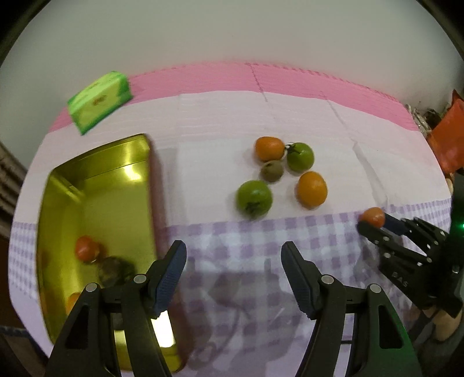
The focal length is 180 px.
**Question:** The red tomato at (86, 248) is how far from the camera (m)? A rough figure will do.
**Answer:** Roughly 0.13 metres from the viewpoint.

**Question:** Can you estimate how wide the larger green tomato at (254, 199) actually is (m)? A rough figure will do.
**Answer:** I'd put it at 0.04 metres.

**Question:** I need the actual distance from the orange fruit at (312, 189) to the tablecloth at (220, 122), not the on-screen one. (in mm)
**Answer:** roughly 160 millimetres

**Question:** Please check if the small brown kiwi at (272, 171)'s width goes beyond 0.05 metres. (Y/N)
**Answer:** N

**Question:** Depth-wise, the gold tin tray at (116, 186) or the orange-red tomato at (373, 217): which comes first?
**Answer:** The orange-red tomato is the nearer one.

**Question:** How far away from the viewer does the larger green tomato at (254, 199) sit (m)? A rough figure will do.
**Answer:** The larger green tomato at (254, 199) sits about 0.16 metres away.

